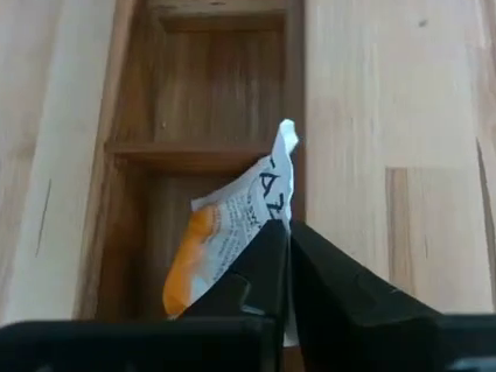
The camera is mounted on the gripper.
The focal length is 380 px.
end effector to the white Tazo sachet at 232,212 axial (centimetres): 1.2
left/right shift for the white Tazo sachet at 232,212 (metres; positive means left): +0.018
